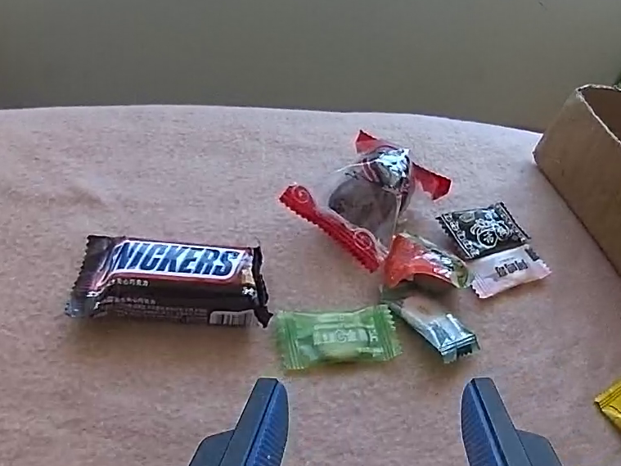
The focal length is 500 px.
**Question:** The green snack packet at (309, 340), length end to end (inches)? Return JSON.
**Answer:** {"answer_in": 1.9}

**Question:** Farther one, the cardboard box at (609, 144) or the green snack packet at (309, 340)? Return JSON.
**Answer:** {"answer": "cardboard box"}

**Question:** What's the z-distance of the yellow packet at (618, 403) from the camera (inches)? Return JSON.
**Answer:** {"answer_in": 8.5}

